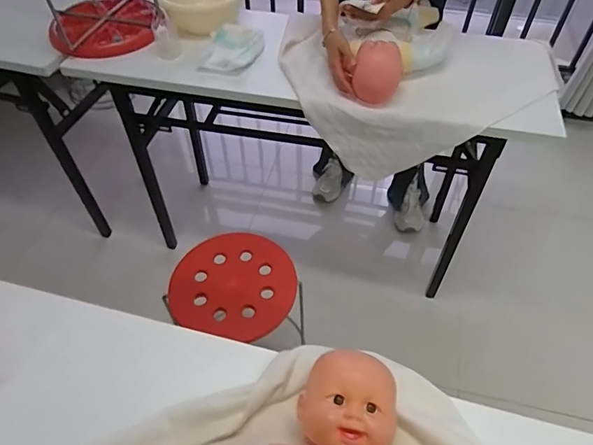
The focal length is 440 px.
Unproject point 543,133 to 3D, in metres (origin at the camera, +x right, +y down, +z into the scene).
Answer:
(0.525, -0.189, 0.937)

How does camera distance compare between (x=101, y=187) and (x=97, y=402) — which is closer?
(x=97, y=402)

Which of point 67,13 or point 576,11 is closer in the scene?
point 67,13

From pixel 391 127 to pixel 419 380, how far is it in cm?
57.7

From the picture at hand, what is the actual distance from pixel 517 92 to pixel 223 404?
2.875 feet

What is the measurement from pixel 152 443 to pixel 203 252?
0.603 meters

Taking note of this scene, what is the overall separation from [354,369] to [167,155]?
1.852m

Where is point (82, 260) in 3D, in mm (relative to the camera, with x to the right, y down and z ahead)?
(-778, 139, 1606)

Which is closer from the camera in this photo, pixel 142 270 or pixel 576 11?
pixel 142 270

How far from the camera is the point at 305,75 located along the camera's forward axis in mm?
1052

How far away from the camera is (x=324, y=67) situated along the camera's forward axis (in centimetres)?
107.2

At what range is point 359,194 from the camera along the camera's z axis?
2.769 m

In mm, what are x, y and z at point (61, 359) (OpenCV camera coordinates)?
(-327, 191, 615)

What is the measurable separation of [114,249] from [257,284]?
2.696 ft

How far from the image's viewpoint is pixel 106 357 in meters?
0.633

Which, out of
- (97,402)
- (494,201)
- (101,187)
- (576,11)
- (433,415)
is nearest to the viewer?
(433,415)

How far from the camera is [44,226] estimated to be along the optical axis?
1.576 metres

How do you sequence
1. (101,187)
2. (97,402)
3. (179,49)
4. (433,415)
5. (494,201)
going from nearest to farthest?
(433,415), (97,402), (179,49), (101,187), (494,201)

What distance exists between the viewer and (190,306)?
1027 mm

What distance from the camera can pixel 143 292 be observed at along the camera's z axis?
163.3 cm

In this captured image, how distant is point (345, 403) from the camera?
484 millimetres

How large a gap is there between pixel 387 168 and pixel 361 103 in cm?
17.6

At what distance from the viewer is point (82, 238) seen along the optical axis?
5.255 feet
